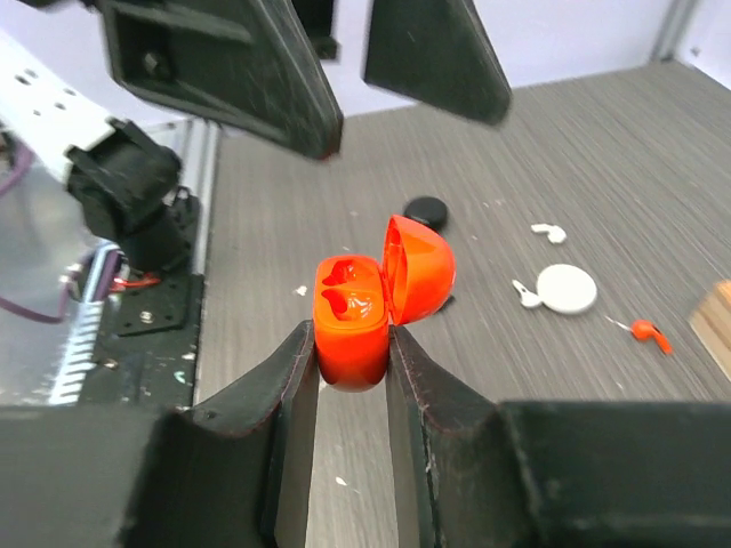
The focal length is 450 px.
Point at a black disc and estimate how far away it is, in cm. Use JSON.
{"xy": [427, 210], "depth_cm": 48.0}
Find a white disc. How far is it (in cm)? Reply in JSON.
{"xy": [567, 290], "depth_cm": 39.7}
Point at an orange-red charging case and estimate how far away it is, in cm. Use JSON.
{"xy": [363, 296], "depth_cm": 12.8}
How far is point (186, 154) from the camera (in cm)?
63.4
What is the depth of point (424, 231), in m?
0.125
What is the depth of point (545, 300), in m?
0.399
